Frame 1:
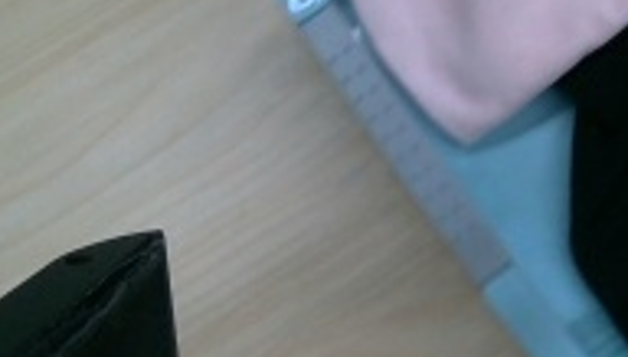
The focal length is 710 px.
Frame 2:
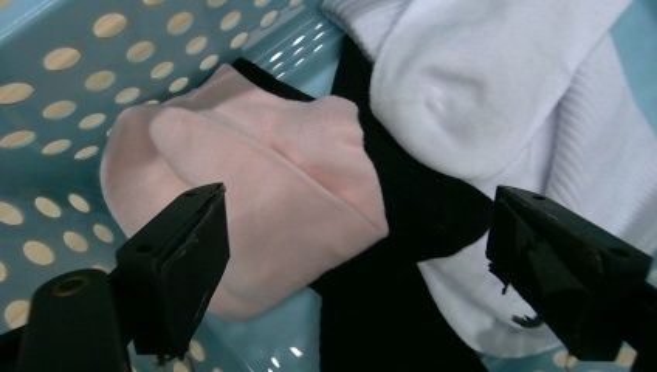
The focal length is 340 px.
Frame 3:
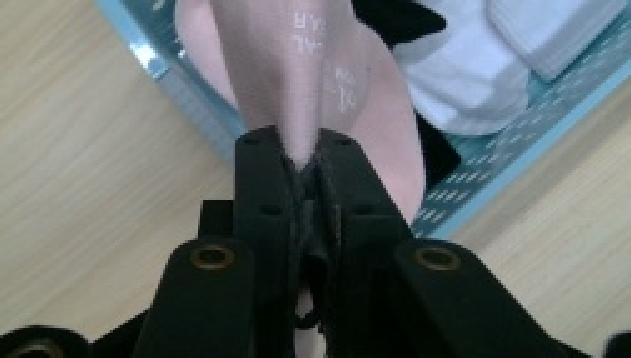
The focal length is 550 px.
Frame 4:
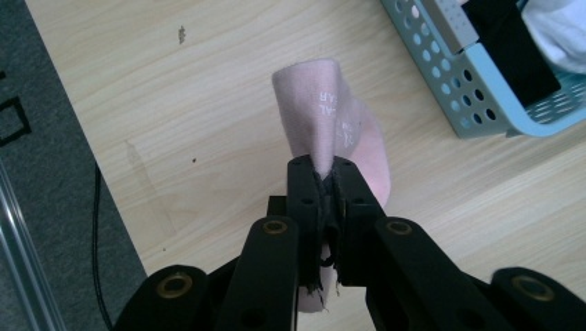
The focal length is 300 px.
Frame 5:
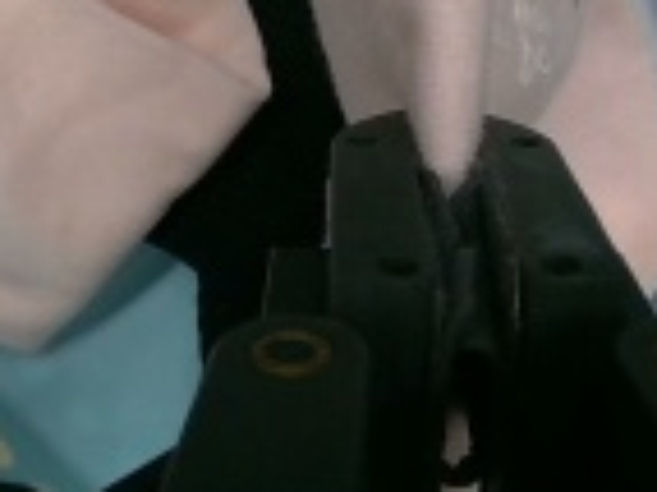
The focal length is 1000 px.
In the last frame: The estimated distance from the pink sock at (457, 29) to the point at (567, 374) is 44 millimeters.
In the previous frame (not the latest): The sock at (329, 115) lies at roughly 112 millimeters from the camera.
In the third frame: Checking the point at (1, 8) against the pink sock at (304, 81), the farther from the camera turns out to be the point at (1, 8).
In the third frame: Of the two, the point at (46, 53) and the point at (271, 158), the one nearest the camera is the point at (271, 158).
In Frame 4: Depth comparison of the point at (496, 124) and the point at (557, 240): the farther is the point at (557, 240).
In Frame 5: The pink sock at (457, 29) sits 108 millimeters from the camera.
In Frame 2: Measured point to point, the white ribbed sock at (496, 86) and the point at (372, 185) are 64 millimeters apart.
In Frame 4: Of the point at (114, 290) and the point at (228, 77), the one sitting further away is the point at (114, 290).
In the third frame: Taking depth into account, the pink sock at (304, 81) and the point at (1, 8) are 323 millimeters apart.
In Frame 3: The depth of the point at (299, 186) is 103 millimeters.
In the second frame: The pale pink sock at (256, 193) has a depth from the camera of 122 millimeters.
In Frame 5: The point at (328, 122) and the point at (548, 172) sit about 92 millimeters from each other.
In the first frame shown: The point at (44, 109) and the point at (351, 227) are 120 millimeters apart.
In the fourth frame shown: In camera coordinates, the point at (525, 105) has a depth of 243 millimeters.
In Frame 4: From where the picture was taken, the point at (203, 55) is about 257 millimeters away.
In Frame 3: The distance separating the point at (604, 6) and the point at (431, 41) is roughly 104 millimeters.
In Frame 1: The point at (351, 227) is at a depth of 257 millimeters.
